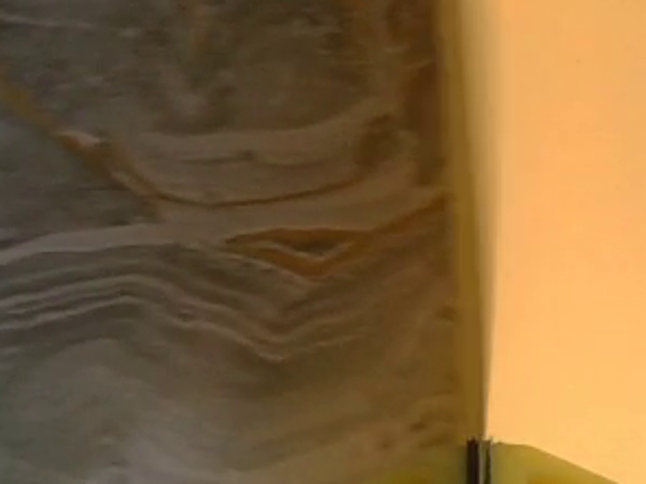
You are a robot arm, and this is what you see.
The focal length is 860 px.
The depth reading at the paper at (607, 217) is 164 millimetres.
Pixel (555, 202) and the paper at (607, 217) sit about 18 millimetres from each other.
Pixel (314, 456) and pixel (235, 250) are 35 millimetres apart.
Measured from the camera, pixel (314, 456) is 130 millimetres away.
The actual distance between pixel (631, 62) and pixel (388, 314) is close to 74 millimetres.
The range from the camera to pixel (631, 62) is 162 millimetres.
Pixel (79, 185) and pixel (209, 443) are 39 millimetres apart.
